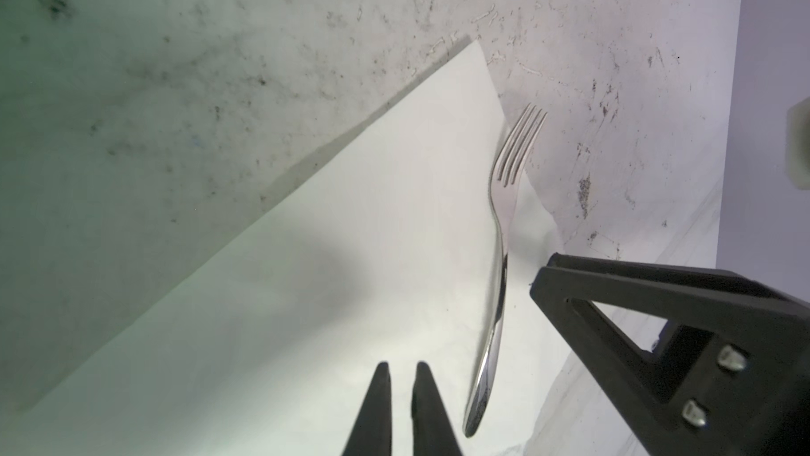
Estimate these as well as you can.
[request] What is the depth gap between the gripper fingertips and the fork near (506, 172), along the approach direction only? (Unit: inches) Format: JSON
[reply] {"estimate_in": 3.8}
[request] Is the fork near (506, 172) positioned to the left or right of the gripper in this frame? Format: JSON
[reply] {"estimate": "right"}
